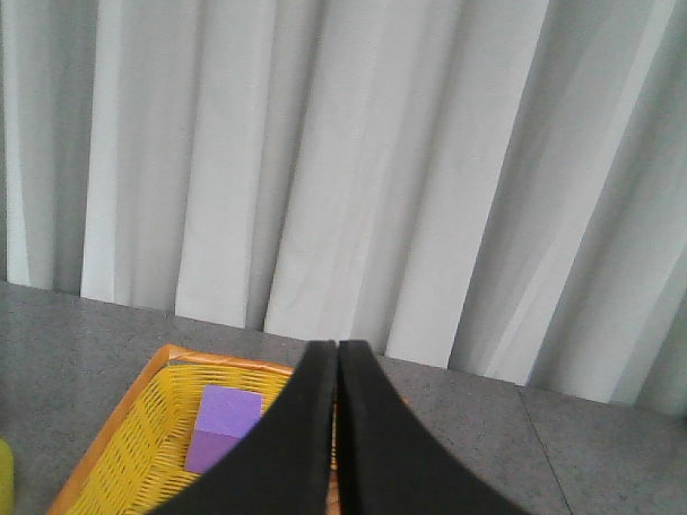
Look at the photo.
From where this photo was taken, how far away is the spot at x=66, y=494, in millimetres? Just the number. 425
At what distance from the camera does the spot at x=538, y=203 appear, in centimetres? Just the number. 73.1
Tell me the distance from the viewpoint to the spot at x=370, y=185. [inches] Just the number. 28.6
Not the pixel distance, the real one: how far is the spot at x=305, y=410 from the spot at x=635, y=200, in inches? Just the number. 30.3
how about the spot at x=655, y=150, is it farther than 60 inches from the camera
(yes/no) no
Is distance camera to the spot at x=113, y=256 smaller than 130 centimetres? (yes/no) yes
